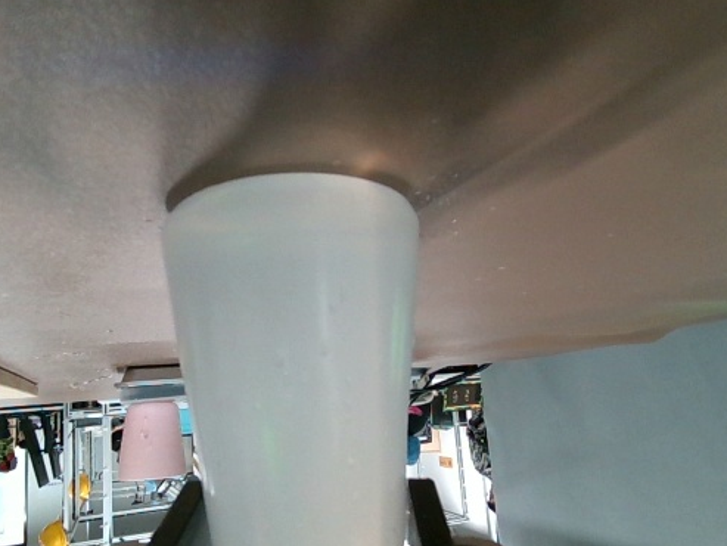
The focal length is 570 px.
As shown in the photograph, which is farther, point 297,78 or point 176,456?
point 176,456

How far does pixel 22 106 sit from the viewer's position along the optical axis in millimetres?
95

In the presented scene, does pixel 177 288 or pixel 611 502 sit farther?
pixel 611 502

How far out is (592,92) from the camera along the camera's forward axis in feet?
0.357

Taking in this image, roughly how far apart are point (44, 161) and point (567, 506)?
1.975 meters

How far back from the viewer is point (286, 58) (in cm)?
8.9

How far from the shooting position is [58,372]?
616mm

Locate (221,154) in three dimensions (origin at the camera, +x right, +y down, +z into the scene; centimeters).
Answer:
(-3.0, -2.5, 12.0)

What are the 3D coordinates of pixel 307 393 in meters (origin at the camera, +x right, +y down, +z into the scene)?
(-0.012, 0.026, 0.121)

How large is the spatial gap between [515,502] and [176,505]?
214.4cm

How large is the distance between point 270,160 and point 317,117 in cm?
2.1

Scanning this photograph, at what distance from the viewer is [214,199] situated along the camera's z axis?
0.126m

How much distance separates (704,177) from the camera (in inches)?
6.40

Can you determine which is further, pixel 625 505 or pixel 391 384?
pixel 625 505

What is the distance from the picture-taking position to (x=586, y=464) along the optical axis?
172.2 cm

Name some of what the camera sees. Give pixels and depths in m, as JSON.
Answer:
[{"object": "bottle", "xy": [294, 366], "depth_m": 0.121}]

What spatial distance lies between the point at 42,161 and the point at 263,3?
6.6 cm

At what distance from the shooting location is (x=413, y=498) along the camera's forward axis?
14.2 cm
